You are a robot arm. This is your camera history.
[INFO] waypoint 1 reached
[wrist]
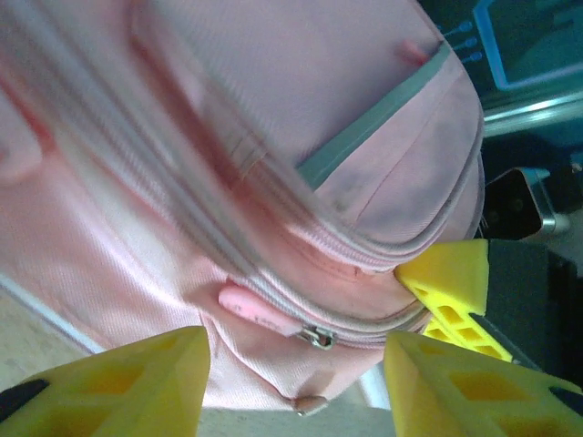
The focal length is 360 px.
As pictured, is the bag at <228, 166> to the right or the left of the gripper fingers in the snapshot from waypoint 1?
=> left
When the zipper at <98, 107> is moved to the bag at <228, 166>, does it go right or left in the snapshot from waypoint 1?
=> right
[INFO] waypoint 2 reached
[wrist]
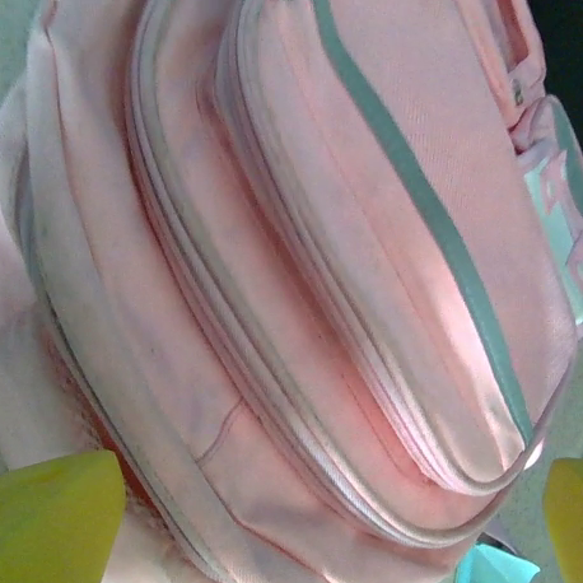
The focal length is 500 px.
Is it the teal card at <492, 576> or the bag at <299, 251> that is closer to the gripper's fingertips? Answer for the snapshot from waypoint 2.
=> bag
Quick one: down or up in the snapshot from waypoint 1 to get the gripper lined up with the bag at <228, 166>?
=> up
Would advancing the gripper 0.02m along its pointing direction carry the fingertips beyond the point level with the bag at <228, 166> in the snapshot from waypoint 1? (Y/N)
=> N
